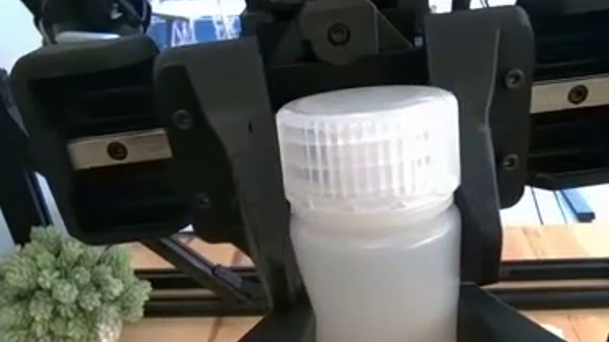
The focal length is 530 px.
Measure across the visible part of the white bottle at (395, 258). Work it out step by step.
Physical size ~ 2.9 cm
Edge pixels: (298, 262), (459, 256)
Size in pixels = sqrt((459 - 298)**2 + (262 - 256)**2) = 161 px
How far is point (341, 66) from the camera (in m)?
0.143
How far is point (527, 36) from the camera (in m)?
0.141
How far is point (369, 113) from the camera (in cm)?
8.4
